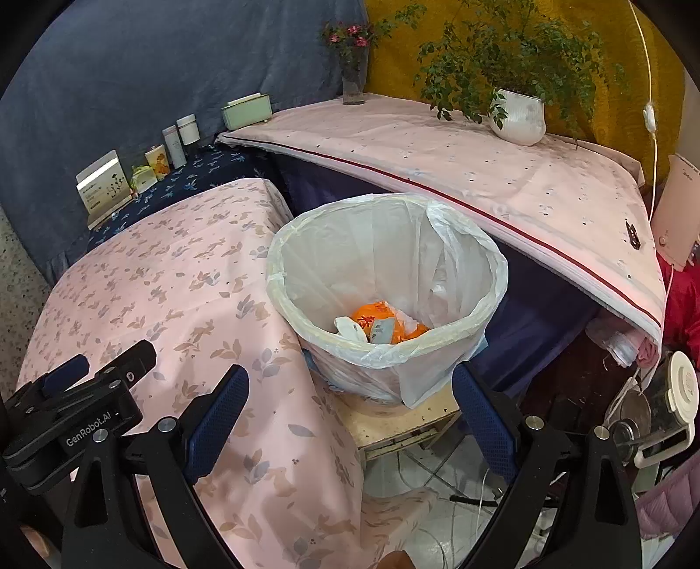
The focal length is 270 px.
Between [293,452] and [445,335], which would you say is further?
[445,335]

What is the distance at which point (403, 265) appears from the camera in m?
0.422

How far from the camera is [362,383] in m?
0.268

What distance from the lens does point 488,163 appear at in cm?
40.2

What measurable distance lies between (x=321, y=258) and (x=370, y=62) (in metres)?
1.142

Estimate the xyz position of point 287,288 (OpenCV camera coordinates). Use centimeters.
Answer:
(-6.7, -0.6, 27.8)

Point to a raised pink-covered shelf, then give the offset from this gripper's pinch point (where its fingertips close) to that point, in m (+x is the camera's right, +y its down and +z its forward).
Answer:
(437,161), offset (0.141, -0.258, 0.269)

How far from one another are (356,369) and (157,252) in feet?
1.259

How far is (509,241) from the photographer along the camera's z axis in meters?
0.288

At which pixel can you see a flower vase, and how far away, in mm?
[353,84], 918 mm

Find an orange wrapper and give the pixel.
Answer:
(372, 317)

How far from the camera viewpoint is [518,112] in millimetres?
443

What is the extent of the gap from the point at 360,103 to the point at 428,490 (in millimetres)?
1319

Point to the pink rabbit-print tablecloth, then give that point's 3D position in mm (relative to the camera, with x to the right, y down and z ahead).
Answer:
(166, 279), at (-260, -20, 316)

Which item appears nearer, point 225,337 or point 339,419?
point 225,337

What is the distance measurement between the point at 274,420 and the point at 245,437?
0.028m

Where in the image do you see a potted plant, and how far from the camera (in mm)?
(517, 116), 450 mm

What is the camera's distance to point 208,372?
216 millimetres

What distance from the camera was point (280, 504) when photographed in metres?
0.139

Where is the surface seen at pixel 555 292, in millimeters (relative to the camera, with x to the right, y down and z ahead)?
(368, -3, 390)

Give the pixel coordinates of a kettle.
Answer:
(670,403)

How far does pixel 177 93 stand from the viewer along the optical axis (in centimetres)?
68.7

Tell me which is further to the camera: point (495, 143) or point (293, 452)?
point (495, 143)
